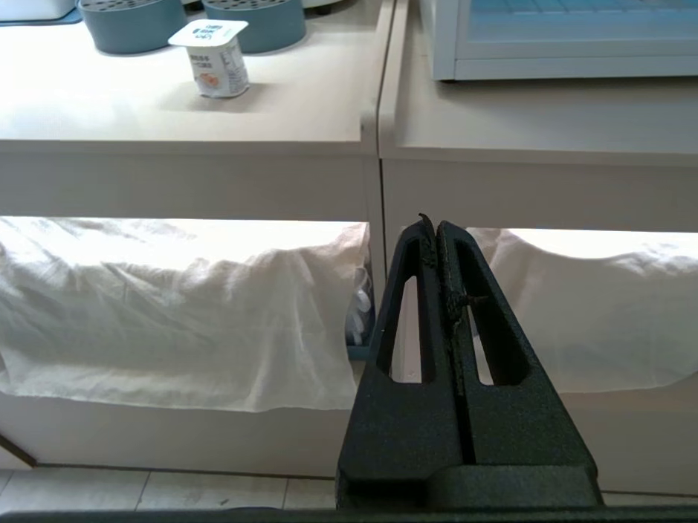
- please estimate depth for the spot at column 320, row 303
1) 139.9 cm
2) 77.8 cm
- 2
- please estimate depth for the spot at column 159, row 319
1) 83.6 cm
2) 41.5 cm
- 1
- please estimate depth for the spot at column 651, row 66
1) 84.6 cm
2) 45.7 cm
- 2
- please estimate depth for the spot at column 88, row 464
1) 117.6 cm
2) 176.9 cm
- 1
